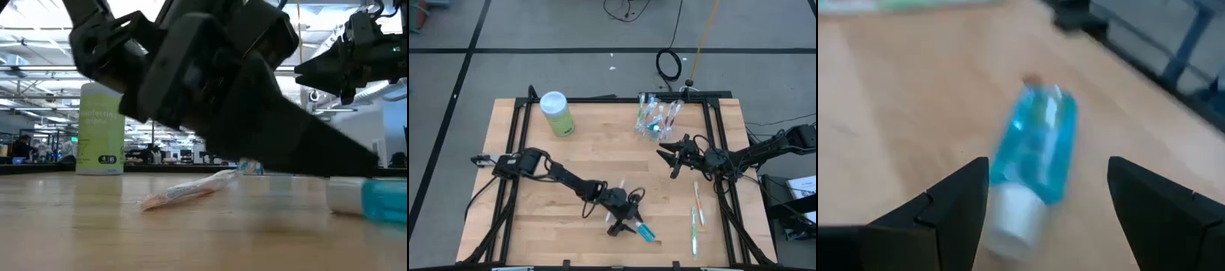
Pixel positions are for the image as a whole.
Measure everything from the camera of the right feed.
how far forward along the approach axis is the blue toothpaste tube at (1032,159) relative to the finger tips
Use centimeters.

1.0 centimeters

